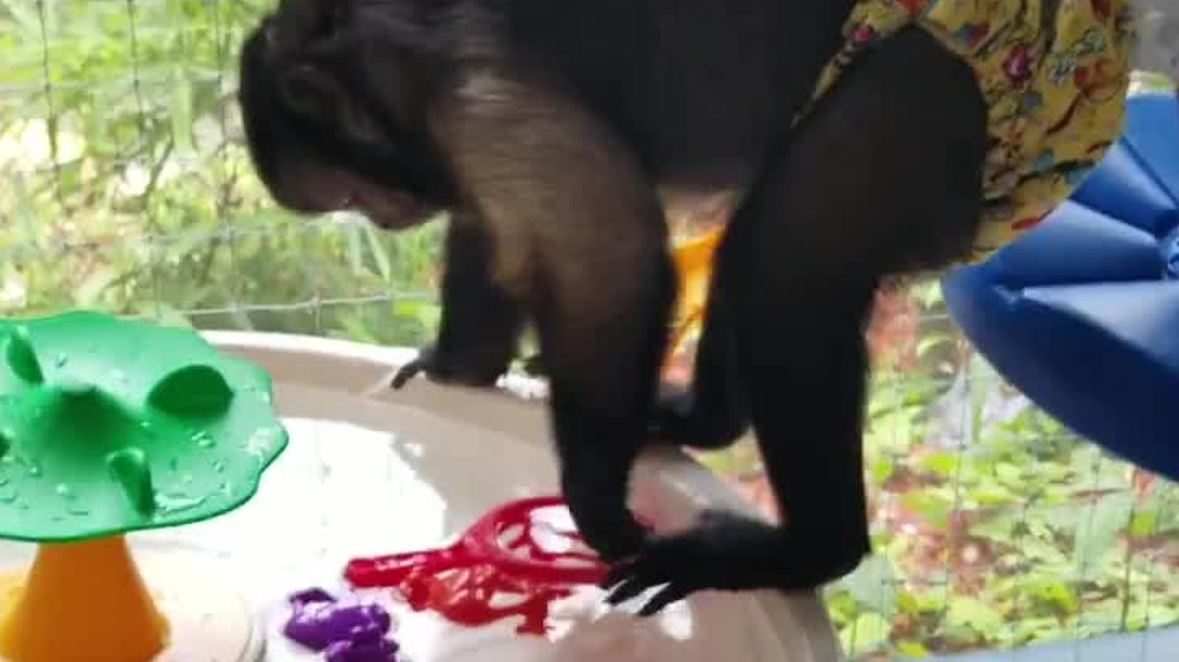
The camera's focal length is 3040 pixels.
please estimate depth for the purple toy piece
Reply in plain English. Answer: Somewhere near 1.41 meters.
